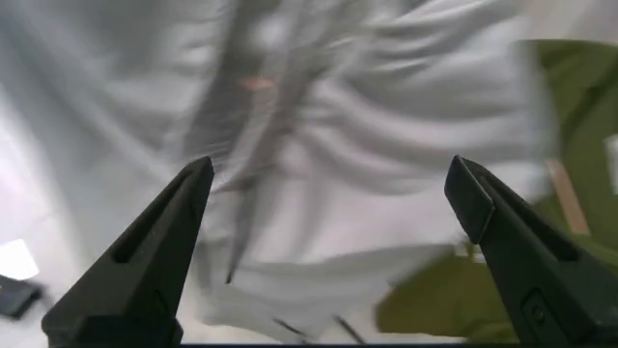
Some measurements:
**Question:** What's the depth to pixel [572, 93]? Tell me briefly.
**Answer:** Pixel [572, 93] sits 0.357 m from the camera.

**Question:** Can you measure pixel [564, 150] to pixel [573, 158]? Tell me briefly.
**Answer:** As the crow flies, pixel [564, 150] to pixel [573, 158] is 0.013 m.

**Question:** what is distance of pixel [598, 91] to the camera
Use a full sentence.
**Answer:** From the look of it, pixel [598, 91] is 0.345 m from the camera.

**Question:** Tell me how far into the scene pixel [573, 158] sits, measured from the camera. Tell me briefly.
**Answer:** The distance from the camera to pixel [573, 158] is 0.351 m.

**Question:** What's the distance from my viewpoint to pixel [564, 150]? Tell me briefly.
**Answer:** The distance from the camera to pixel [564, 150] is 0.359 m.

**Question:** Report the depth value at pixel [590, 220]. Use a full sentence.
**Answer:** From where the picture was taken, pixel [590, 220] is about 0.326 m away.

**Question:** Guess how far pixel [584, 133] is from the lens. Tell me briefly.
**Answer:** The depth of pixel [584, 133] is 0.348 m.

